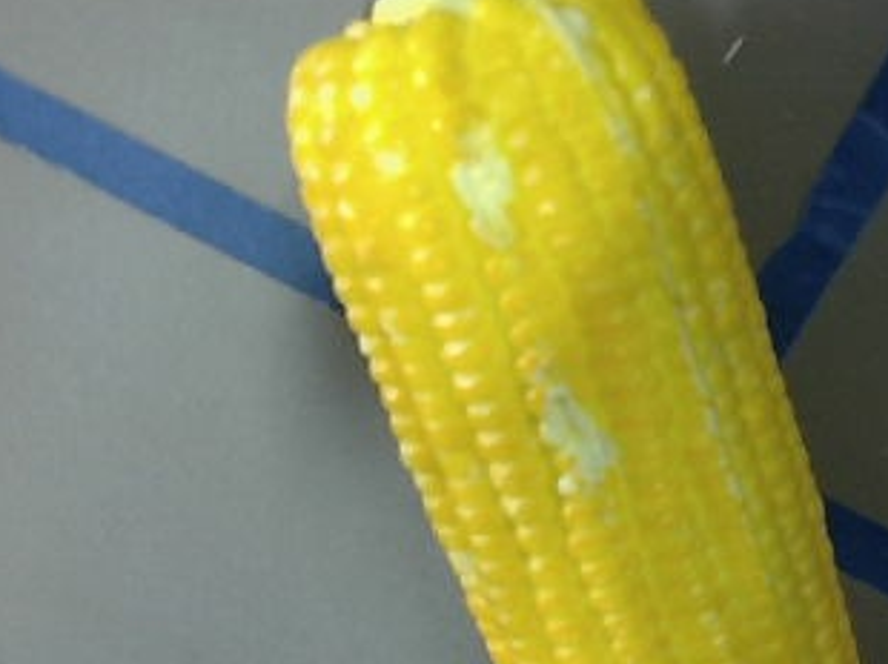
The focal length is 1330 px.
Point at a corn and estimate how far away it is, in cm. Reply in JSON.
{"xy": [514, 196], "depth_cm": 14.9}
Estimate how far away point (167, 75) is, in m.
0.197
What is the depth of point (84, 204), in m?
0.203
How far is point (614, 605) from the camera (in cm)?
16.1
